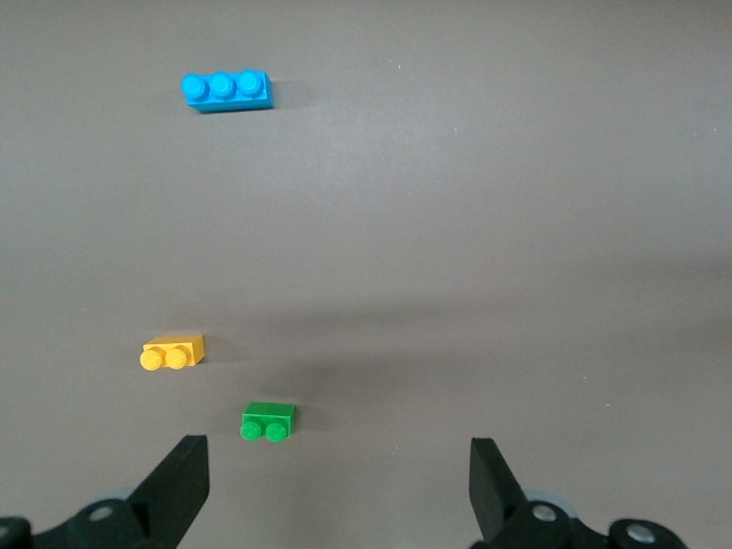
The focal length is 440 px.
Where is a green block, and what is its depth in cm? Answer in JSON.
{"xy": [270, 420], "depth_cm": 57.2}
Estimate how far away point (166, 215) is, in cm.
56.9
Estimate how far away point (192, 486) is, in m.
0.136
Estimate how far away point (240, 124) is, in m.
0.553
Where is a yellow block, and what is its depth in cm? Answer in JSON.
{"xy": [166, 351], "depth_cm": 55.7}
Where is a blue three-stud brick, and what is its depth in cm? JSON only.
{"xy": [220, 92], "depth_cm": 50.3}
